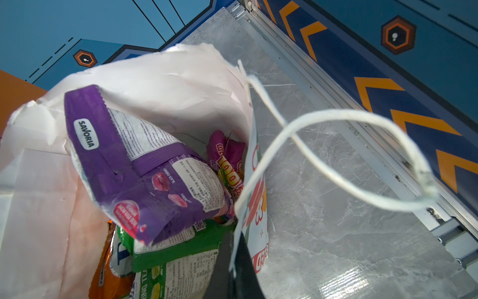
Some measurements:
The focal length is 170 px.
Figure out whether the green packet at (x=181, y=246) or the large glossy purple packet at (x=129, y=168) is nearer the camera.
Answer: Should be the large glossy purple packet.
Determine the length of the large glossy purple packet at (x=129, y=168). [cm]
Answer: 11.4 cm, roughly.
